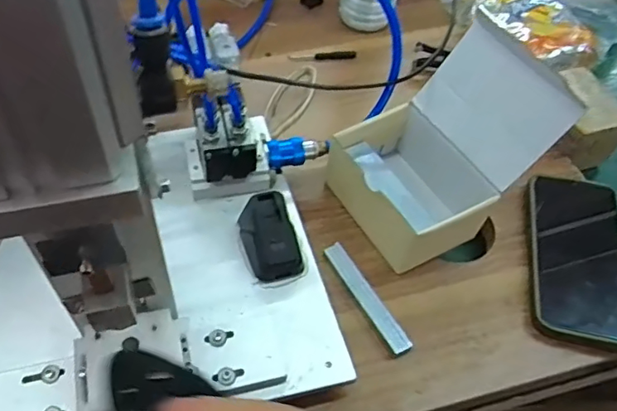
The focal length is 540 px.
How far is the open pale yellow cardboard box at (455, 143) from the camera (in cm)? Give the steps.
Opposite edges: (358, 225), (547, 65)
Actual size ≈ 20.7 cm
Size in pixels = √((547 - 358)² + (225 - 65)²) = 248 px
Depth = focal length · actual size / size in pixels = 540 · 20.7 / 248 = 45.1 cm
